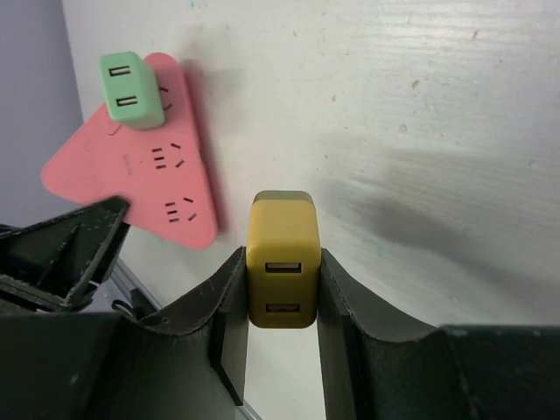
**Which of the pink socket or the yellow plug would a ball rolled straight from the camera at constant speed take longer to hit, if aimed at each in turn?**
the pink socket

**If you sort the yellow plug and the pink socket by x ascending, which is at index 0, the yellow plug or the pink socket?**
the pink socket

**Suppose someone mistakenly exchanged the positions of the pink socket and the yellow plug. Would the yellow plug end up on the left or right of the pink socket from this camera's view?**
left

**For the yellow plug and the pink socket to be equally far from the camera by moving only the yellow plug, should the yellow plug go toward the camera or away from the camera?**
away from the camera

